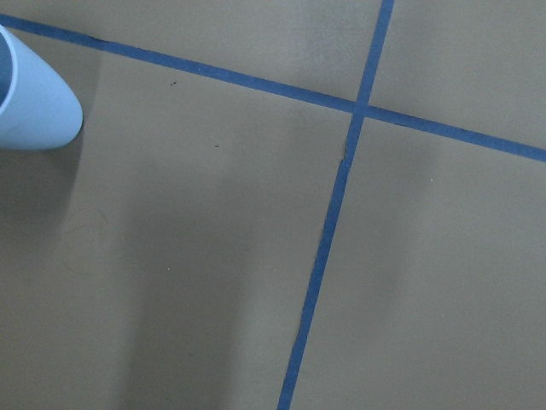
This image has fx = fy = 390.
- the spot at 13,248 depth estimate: 33.6 centimeters
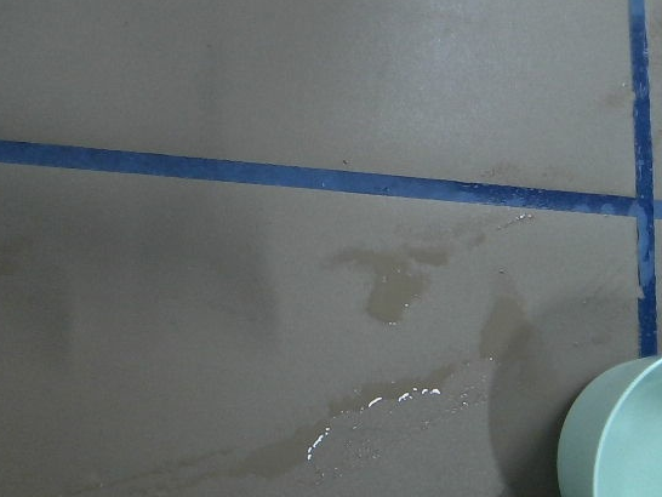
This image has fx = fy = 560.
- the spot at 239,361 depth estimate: 24.6 centimeters
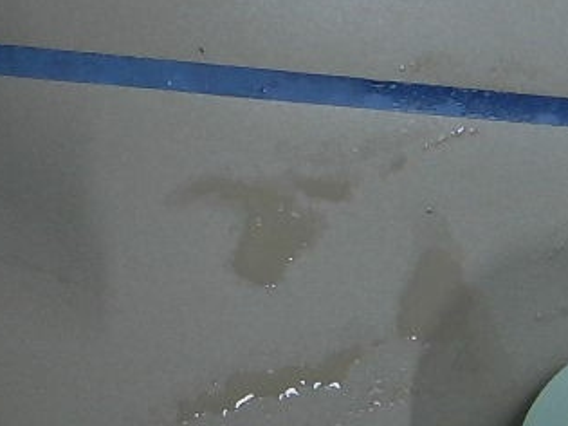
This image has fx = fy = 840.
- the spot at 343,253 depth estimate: 27.5 centimeters
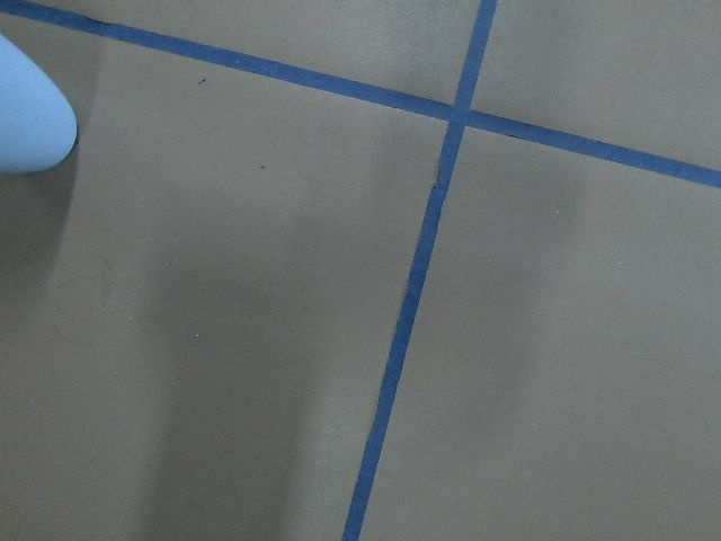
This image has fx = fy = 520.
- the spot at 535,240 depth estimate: 31.9 centimeters
